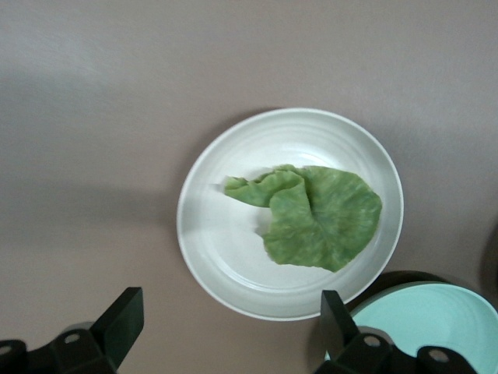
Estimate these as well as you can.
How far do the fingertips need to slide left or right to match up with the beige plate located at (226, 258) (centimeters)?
Left 1.3 cm
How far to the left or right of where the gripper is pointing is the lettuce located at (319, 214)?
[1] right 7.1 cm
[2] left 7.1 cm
[1]
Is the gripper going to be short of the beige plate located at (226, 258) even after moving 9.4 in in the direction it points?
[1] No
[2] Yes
[1]
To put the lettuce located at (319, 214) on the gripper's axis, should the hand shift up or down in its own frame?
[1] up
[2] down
[1]
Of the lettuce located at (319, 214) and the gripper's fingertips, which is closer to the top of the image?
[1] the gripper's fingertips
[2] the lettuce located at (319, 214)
[2]
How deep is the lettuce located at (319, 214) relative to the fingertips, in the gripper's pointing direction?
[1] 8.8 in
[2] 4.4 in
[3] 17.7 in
[2]
